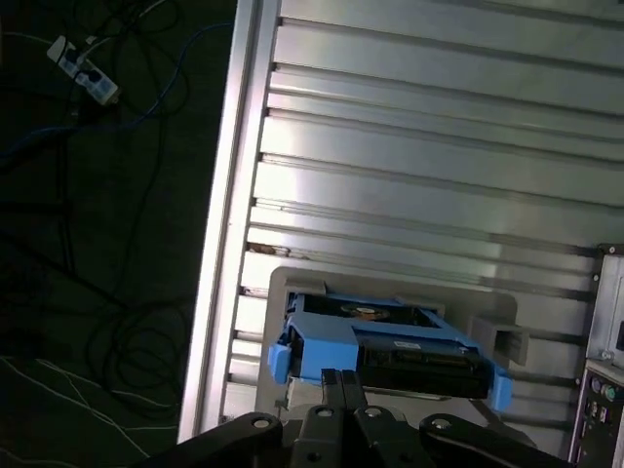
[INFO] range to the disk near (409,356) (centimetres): 19.0
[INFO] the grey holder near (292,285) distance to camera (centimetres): 30.9
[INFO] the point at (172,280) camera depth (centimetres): 117.4
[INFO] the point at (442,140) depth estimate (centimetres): 33.8
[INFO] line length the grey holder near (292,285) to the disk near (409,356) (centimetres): 13.7
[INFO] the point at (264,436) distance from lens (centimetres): 10.0
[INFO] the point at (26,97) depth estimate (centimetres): 113.2
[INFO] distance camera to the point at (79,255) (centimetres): 116.9
